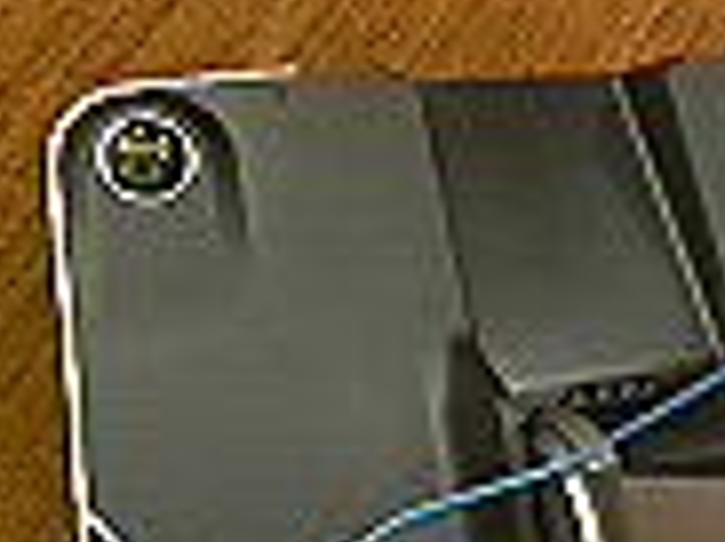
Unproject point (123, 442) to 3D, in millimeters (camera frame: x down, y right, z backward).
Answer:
(92, -126, -398)

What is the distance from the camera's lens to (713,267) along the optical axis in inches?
19.67

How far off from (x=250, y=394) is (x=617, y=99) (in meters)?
0.36

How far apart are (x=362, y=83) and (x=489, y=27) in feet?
1.30

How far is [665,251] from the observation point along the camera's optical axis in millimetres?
513

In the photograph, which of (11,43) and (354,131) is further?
(11,43)

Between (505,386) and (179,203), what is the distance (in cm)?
22.4

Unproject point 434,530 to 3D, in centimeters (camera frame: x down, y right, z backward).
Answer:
(13.9, 3.9, -38.0)

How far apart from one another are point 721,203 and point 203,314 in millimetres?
371

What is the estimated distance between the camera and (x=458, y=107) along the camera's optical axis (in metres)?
0.52

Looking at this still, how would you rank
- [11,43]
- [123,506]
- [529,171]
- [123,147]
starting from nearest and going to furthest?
[123,506] → [123,147] → [529,171] → [11,43]

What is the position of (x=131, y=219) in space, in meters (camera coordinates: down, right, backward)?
(-0.029, -0.130, -0.432)

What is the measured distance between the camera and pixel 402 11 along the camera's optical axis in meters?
0.80

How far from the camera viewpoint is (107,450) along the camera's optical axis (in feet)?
1.30

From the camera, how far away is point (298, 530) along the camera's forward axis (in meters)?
0.39

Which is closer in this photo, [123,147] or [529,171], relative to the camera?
[123,147]

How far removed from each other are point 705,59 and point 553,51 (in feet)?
1.00

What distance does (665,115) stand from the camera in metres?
0.53

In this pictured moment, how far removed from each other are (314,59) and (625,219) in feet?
1.31

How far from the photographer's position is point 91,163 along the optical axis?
438mm

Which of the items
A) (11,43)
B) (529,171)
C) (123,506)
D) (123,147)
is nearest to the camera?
(123,506)

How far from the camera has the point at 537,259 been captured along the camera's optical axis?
1.611 feet
